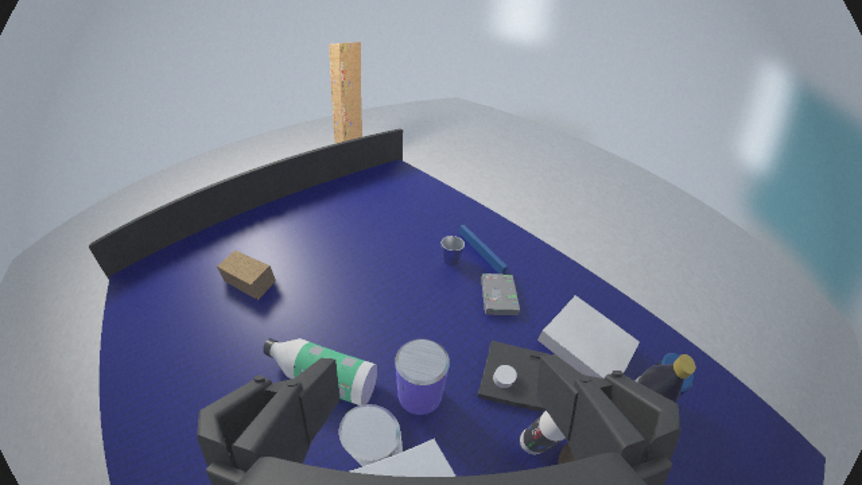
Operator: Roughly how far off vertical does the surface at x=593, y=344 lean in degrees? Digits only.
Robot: 90
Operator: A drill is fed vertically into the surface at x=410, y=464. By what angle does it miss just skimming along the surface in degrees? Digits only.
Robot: 90
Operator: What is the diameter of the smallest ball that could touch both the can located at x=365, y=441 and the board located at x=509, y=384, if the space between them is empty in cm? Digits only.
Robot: 13.7
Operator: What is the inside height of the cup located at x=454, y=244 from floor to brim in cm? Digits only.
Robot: 4.5
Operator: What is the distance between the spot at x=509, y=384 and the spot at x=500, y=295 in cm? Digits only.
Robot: 19.4
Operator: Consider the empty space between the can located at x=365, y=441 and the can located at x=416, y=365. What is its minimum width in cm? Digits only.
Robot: 4.3
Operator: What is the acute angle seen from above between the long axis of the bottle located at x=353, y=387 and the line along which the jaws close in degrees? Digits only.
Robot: 14
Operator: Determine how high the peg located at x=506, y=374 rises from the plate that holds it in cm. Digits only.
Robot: 1.5
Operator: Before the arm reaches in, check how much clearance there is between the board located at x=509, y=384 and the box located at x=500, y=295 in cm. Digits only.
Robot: 6.8
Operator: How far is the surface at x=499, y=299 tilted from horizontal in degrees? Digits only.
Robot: 0
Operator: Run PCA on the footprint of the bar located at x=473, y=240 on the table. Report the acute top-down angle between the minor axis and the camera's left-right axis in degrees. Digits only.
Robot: 32
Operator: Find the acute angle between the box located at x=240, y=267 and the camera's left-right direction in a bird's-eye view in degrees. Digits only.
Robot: 19
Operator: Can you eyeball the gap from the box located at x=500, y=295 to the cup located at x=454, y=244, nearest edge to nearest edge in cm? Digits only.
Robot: 6.3
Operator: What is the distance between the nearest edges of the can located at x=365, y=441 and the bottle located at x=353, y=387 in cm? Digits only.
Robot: 3.4
